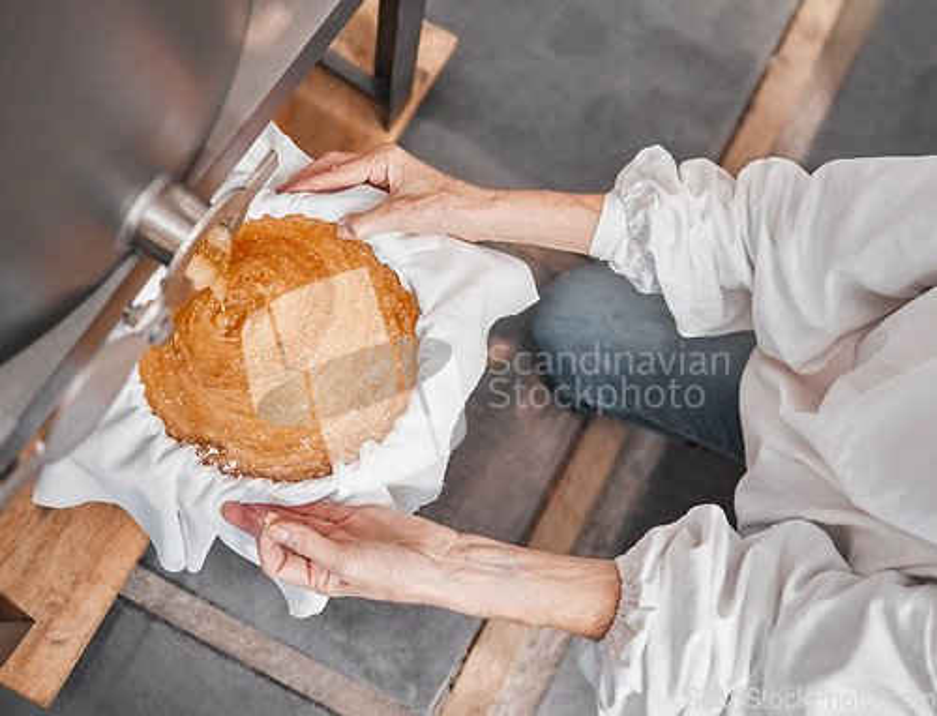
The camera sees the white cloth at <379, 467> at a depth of 949 millimeters.
